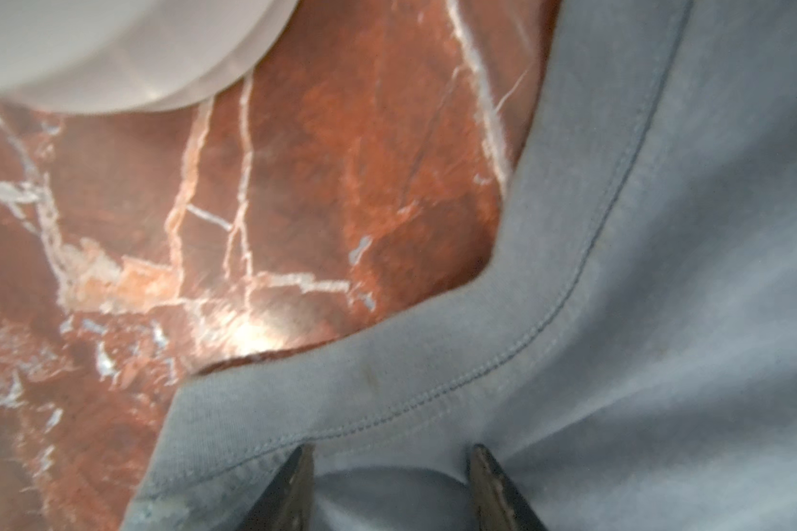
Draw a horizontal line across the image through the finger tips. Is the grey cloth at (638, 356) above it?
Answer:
yes
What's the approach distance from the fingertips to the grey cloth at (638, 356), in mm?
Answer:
5 millimeters
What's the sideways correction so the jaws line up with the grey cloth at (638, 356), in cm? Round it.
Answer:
7 centimeters to the right
